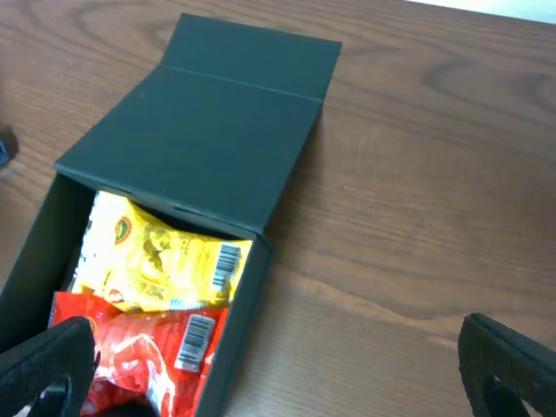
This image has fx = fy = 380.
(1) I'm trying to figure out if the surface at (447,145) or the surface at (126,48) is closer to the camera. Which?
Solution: The surface at (447,145).
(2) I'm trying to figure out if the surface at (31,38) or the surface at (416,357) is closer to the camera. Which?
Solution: The surface at (416,357).
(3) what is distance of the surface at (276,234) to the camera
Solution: ~375 mm.
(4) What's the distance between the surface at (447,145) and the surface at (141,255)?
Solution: ~313 mm.
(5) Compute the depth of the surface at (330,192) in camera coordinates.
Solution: ~380 mm.
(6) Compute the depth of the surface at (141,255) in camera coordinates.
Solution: ~332 mm.
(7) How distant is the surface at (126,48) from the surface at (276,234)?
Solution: ~300 mm.
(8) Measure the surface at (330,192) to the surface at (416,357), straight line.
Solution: ~169 mm.
